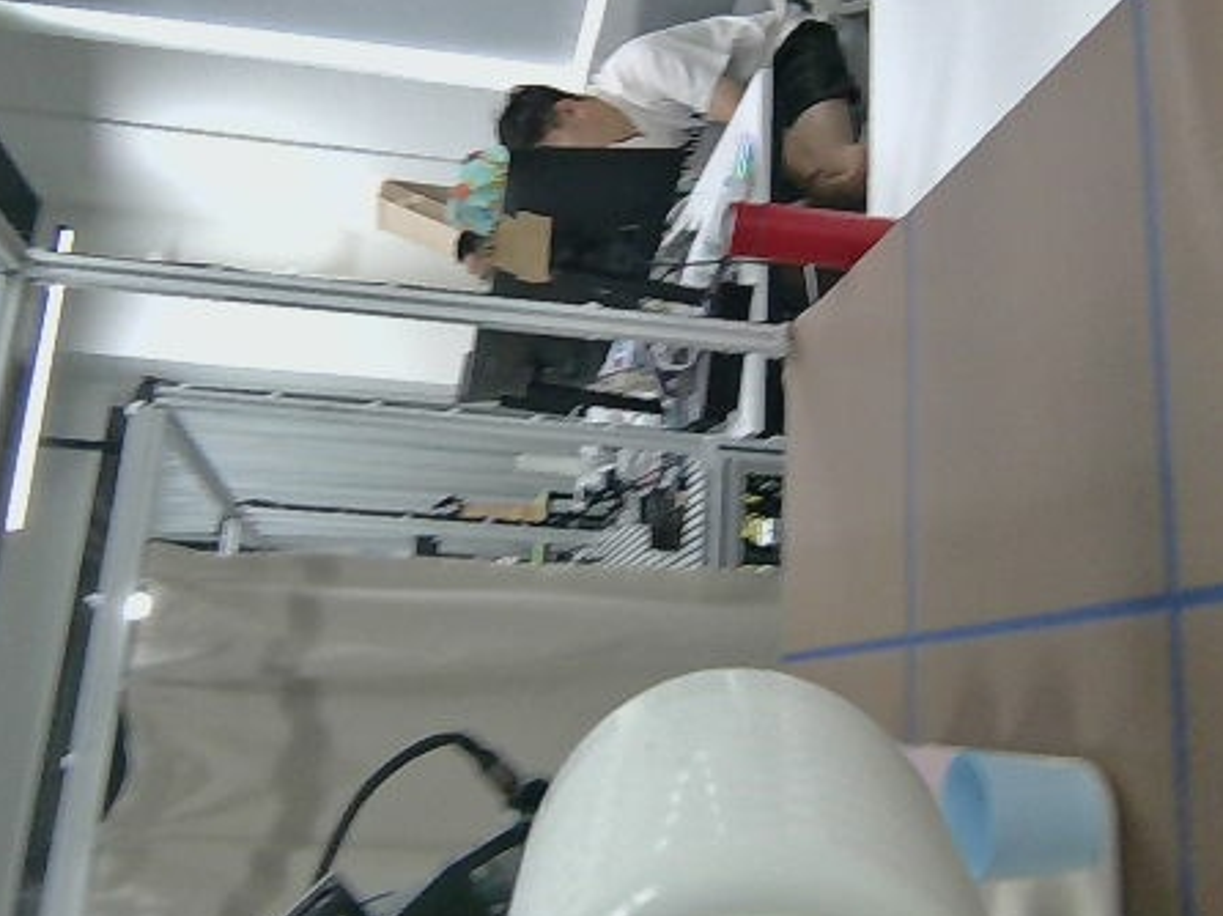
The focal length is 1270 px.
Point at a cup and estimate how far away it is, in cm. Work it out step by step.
Location: (1032, 815)
Opposite edges: (1026, 755), (1026, 876)
Span in pixels = 876 - 755 = 121 px
Real span ~ 6.9 cm
Depth = focal length * real span / span in pixels = 1270 * 6.9 / 121 = 72.4 cm
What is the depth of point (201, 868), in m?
1.86
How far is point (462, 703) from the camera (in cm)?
197.2
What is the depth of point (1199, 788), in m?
0.69
